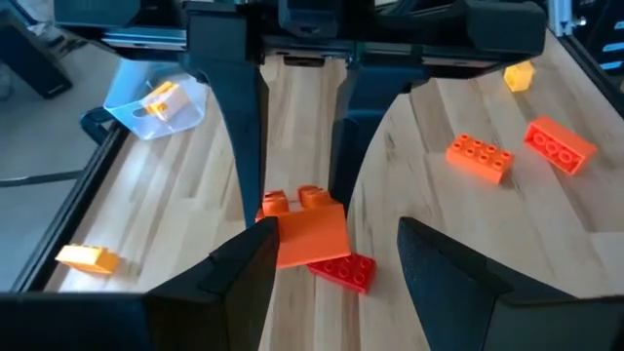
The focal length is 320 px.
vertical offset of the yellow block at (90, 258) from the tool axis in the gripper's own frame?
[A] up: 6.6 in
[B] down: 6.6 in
B
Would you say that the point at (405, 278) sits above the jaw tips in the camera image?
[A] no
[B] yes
A
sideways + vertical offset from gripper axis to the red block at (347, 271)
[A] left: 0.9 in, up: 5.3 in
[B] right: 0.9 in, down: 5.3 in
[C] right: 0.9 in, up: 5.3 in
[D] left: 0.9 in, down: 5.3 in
B
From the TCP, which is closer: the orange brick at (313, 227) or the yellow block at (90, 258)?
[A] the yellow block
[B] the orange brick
B
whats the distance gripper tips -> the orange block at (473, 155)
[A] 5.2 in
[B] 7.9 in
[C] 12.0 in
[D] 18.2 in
C
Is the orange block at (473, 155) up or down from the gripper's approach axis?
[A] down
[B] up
A
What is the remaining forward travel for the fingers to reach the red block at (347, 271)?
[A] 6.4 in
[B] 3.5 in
A
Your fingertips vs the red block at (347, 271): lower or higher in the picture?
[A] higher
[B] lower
A
